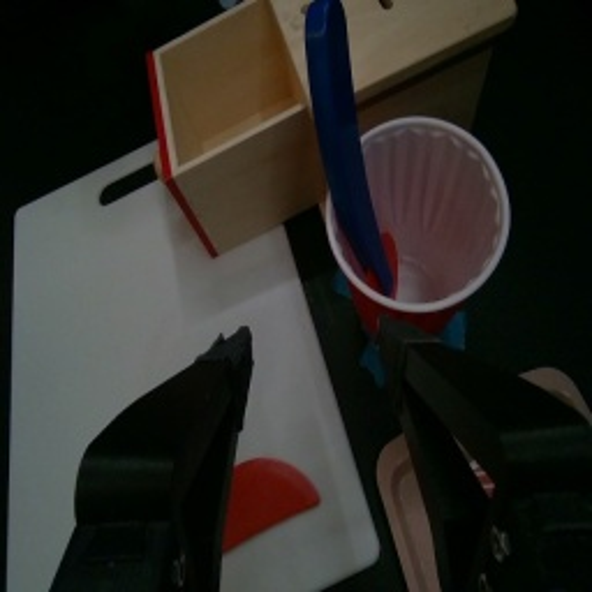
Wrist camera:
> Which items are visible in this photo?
The photo shows a white board with a handle slot, a box with a red edge, a cup holding a blue-handled object, a red curved object, part of a pinkish tray and two dark gripper fingers.
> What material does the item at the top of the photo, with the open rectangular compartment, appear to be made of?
It appears to be made of light-coloured wood.
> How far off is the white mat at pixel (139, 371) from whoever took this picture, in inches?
11.7
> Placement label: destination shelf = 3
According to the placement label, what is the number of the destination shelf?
Shelf 3.
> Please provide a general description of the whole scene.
The photo is a dimly lit view from above of a dark work surface, with two black gripper fingers reaching in from the bottom. A white board with a red object on it lies on the left, and a wooden box stands at the top. A cup holding a blue-handled object is on the right, above part of a pinkish tray.
